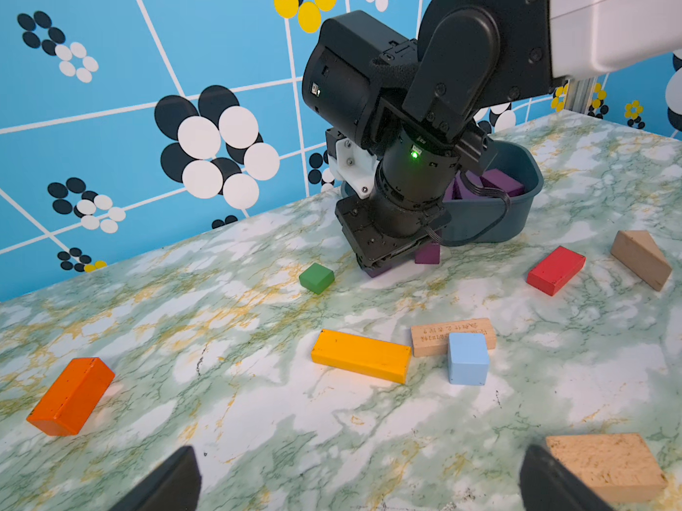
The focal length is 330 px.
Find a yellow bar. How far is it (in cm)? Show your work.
Pixel: (357, 354)
Edges: (315, 344), (408, 365)
Size in the image = √((408 - 315)² + (365 - 344)²) = 95 px
Physical size ≈ 9.0 cm
Distance = focal length × physical size / size in the image = 330 × 9.0 / 95 = 31.3 cm
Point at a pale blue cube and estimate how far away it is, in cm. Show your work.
Pixel: (469, 360)
Edges: (448, 359), (489, 359)
Size in the image = 489 - 448 = 41 px
Physical size ≈ 3.3 cm
Distance = focal length × physical size / size in the image = 330 × 3.3 / 41 = 26.6 cm
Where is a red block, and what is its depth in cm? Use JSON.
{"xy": [563, 262], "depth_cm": 35.7}
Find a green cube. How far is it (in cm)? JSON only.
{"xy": [315, 276], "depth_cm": 39.3}
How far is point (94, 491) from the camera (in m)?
0.262
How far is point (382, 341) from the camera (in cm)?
31.3
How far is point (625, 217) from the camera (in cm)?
42.0
